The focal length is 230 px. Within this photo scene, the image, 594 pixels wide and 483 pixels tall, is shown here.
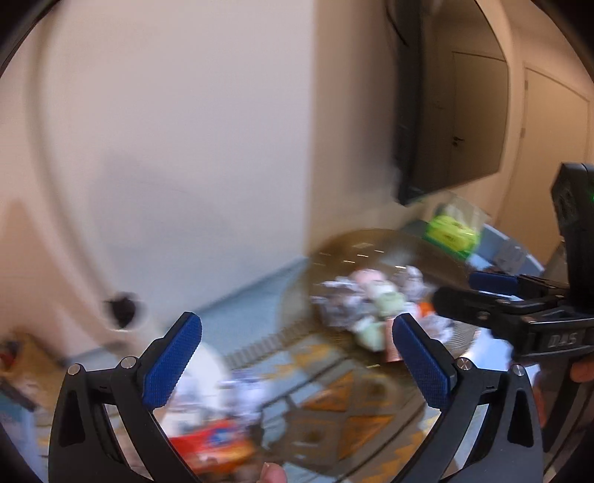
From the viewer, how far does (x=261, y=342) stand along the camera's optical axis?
0.955 feet

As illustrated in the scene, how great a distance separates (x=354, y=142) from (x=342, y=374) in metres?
0.33

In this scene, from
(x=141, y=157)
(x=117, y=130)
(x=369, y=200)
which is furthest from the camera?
(x=369, y=200)

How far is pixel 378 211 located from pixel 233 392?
1.352 ft

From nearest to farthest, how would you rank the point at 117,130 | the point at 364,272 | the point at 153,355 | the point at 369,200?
the point at 153,355, the point at 117,130, the point at 364,272, the point at 369,200

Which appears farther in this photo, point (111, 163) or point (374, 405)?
point (374, 405)

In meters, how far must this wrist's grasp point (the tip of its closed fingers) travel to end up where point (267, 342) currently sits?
0.19

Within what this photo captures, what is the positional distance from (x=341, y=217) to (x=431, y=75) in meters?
0.28

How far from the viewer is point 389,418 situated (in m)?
0.20

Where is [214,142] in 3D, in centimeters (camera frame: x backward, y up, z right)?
(-20.8, 10.9, -8.1)

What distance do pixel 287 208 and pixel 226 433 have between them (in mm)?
289

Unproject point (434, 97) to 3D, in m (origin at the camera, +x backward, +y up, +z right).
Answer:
(-0.203, 0.194, 0.183)

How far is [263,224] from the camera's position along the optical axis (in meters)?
0.30

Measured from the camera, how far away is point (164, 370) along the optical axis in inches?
2.55

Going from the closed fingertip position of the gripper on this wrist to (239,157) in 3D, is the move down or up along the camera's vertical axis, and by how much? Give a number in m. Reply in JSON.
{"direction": "up", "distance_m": 0.134}

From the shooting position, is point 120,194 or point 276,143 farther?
point 276,143

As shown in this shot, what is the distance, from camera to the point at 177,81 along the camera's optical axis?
0.15 metres

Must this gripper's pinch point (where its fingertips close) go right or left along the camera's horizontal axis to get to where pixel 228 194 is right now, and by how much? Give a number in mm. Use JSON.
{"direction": "left", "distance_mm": 73}

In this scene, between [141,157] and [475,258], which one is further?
[475,258]

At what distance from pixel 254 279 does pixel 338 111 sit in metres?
0.28

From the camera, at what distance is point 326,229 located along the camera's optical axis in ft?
1.25

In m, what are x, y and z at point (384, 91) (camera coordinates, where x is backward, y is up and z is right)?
(-0.281, 0.251, 0.148)

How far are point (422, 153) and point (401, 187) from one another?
0.188ft

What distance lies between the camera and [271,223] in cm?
30.9

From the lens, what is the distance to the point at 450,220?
45.6 centimetres

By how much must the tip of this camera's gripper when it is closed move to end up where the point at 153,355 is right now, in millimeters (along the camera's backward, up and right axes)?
(65, -5, -51)

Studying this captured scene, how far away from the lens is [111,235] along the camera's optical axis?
0.19m
